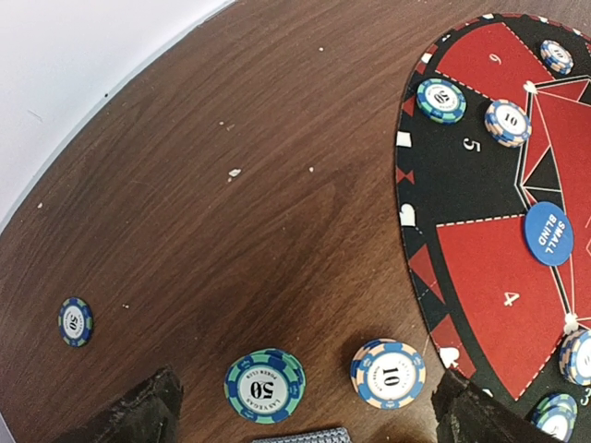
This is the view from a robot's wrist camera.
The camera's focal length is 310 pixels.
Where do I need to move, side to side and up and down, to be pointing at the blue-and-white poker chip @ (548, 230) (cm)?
Right: 17.7cm and up: 1.3cm.
